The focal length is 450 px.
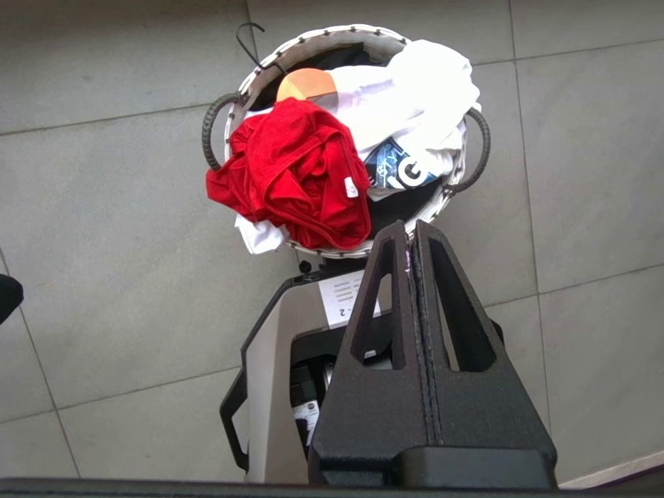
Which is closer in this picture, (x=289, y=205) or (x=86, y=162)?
(x=289, y=205)

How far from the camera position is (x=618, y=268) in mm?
1233

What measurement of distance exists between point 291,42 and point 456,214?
633 mm

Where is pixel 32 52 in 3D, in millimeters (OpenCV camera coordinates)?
(-608, -399, 973)

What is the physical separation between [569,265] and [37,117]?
133.6cm

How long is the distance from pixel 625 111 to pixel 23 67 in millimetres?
1418

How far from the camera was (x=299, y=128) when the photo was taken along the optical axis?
2.126ft

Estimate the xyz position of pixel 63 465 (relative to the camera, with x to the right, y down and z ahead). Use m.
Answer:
(-0.657, 0.533, 1.150)

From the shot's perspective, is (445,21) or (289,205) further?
(445,21)

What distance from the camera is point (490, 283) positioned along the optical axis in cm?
119.1

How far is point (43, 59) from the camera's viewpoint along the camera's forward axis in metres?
0.977

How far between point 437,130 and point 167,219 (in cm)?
66.1

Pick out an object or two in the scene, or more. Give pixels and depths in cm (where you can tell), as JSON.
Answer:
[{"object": "garment", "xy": [297, 173], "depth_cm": 64.7}, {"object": "laundry basket", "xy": [260, 72], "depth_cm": 69.0}, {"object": "white label", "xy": [344, 303]}]

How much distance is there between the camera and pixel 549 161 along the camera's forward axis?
3.755 ft

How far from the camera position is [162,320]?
3.646 ft

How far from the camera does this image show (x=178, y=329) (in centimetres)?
112.0

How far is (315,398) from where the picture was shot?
3.078 feet
